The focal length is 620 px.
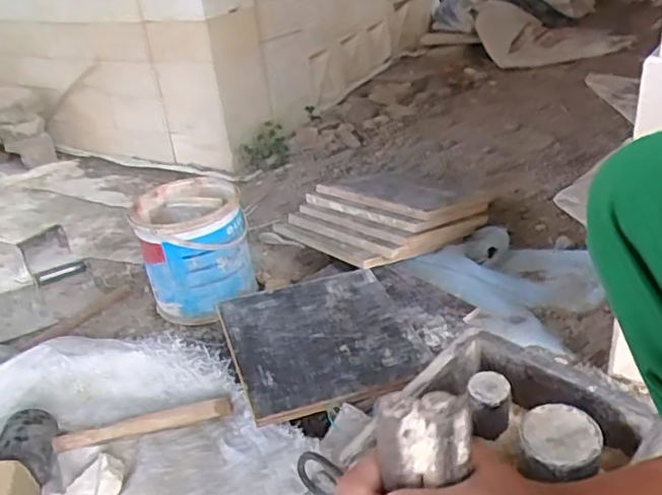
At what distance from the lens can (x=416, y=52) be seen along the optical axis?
7.356ft

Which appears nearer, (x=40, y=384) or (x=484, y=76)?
(x=40, y=384)

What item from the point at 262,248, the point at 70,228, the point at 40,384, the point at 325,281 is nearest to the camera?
the point at 40,384

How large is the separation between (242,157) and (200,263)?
0.610 m

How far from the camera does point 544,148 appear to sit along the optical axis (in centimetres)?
149.5

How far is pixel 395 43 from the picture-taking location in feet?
7.554

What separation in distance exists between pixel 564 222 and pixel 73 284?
3.005 ft

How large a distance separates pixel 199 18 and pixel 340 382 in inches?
37.15

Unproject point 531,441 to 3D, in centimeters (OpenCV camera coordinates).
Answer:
(19.0, 18.5, 58.7)

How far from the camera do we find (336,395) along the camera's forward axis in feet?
2.472

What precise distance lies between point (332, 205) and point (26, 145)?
90.2cm

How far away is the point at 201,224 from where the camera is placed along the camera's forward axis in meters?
0.913

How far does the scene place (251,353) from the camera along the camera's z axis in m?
0.812

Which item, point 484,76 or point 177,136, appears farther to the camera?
point 484,76

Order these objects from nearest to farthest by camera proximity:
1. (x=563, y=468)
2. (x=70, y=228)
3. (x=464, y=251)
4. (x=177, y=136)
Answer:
(x=563, y=468), (x=464, y=251), (x=70, y=228), (x=177, y=136)

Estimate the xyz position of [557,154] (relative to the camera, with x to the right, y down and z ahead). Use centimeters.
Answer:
(52.9, -21.7, 144.3)

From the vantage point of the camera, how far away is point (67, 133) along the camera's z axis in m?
1.588

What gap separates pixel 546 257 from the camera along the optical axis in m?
1.065

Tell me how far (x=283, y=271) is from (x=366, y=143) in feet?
2.124

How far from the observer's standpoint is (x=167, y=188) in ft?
3.337

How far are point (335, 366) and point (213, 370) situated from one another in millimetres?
179

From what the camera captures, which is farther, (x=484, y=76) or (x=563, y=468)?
(x=484, y=76)

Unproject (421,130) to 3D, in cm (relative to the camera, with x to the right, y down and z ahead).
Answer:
(25.6, -33.0, 173.9)
